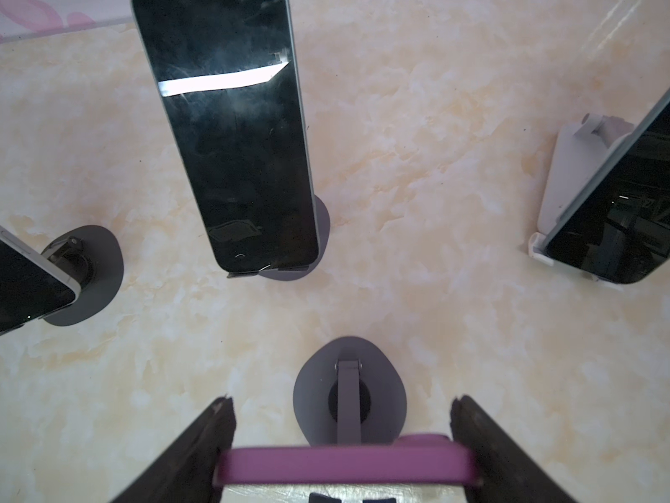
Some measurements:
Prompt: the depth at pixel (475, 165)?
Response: Its depth is about 10.2 in.

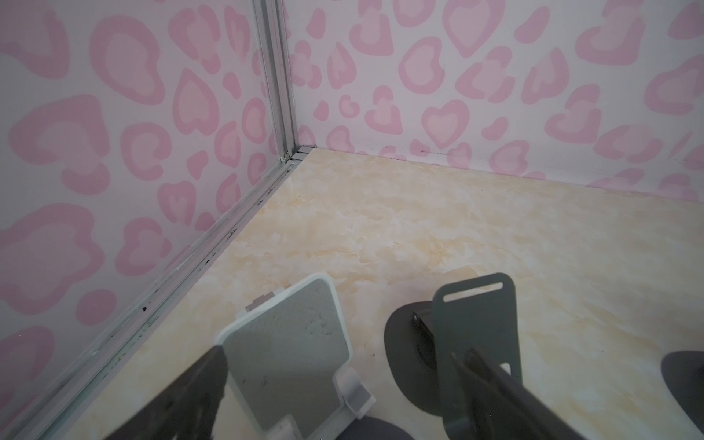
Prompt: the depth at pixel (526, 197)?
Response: Its depth is about 13.8 in.

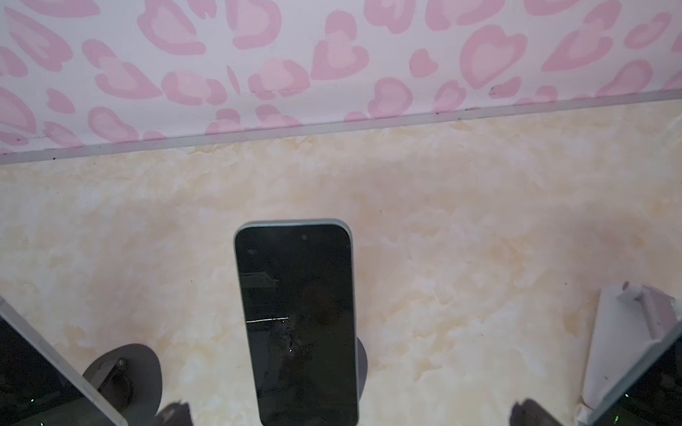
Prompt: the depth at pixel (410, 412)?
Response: Its depth is about 10.7 in.

